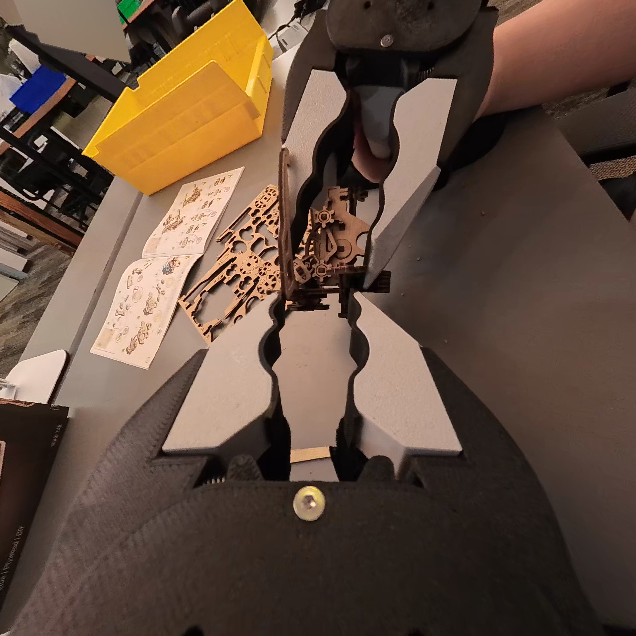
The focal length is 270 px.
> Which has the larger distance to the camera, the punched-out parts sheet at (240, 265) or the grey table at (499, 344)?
The punched-out parts sheet
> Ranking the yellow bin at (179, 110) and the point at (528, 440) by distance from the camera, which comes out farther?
The yellow bin at (179, 110)
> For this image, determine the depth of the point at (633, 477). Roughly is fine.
117 mm
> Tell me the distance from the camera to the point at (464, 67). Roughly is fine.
122 mm
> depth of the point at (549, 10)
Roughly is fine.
184 mm
